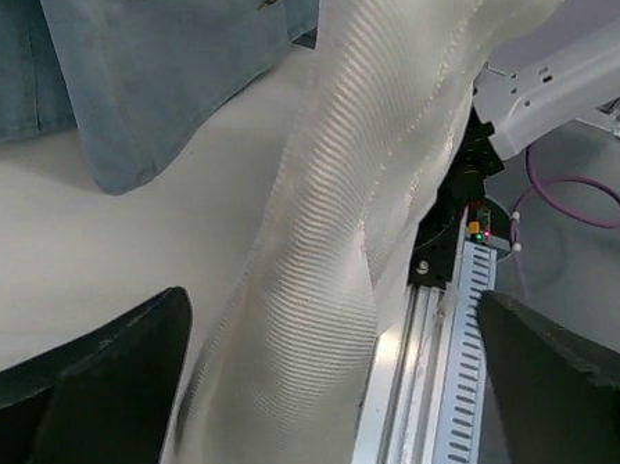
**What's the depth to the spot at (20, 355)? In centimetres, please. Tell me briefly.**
The depth is 46.2 cm.

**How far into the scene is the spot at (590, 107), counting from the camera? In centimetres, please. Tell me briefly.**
About 46.6 cm.

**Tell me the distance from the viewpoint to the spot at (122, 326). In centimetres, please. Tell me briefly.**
Looks like 11.5 cm.

